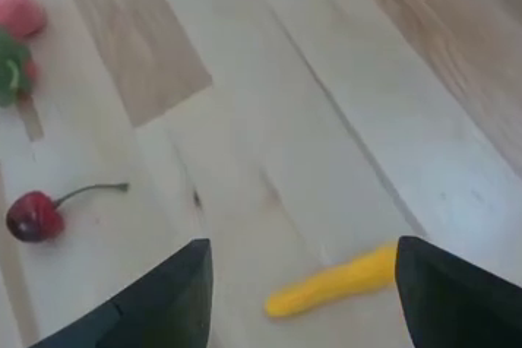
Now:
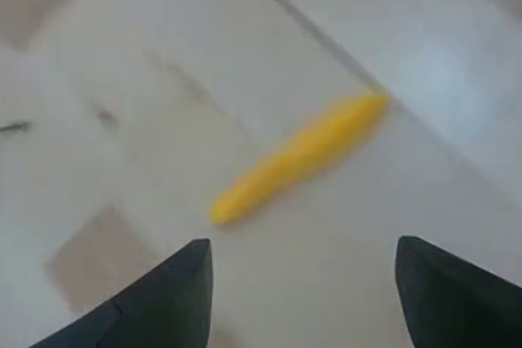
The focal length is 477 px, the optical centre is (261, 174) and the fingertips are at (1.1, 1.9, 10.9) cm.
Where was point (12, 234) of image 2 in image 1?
[92, 276]
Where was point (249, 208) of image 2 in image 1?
[298, 309]
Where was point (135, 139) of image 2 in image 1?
[214, 226]
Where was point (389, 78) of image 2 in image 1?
[429, 220]
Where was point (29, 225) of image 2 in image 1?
[109, 272]
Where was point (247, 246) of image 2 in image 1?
[289, 340]
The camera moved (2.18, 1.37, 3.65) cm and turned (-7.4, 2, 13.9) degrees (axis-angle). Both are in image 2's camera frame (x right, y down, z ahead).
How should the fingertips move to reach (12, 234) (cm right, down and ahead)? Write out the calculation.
Match in image 1: (92, 276)
Lens distortion: small
Without the rotation = (92, 276) rotated by (7.4, -2, -13.9) degrees = (99, 253)
Disparity in x = 99 − 12 = 87 px
Pixels from centre = 99 − 261 = -162 px
Depth = (focal length × move right − pixels from centre × move ahead) / disparity = (477 × 2.18 − (-162) × 3.65) / 87 = (1039.86 − (-591.3)) / 87 = 1631.16 / 87 = 18.7 cm
Right of the camera = (x − centre x) × depth / focal length = (12 − 261) × 18.7 / 477 = -9.8 cm
Down from the camera = (y − centre y) × depth / focal length = (234 − 174) × 18.7 / 477 = 2.4 cm
From the fingertips = (right, down, depth) − fingertips = (-9.8, 2.4, 18.7) − (1.1, 1.9, 10.9) = (-10.9, 0.5, 7.8) cm
If I closed now, would that point be between the fingertips? no
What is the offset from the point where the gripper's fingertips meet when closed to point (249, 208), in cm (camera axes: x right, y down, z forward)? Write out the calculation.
Match in image 1: (298, 309)
Lens distortion: small
Without the rotation = (298, 309) rotated by (7.4, -2, -13.9) degrees = (304, 234)
Disparity in x = 304 − 249 = 55 px
Pixels from centre = 304 − 261 = 43 px
Depth = (focal length × move right − pixels from centre × move ahead) / disparity = (477 × 2.18 − 43 × 3.65) / 55 = (1039.86 − 156.95) / 55 = 882.91 / 55 = 16.1 cm
Right of the camera = (x − centre x) × depth / focal length = (249 − 261) × 16.1 / 477 = -0.4 cm
Down from the camera = (y − centre y) × depth / focal length = (208 − 174) × 16.1 / 477 = 1.1 cm
From the fingertips = (right, down, depth) − fingertips = (-0.4, 1.1, 16.1) − (1.1, 1.9, 10.9) = (-1.5, -0.8, 5.2) cm
If I closed now, would that point be between the fingertips? no
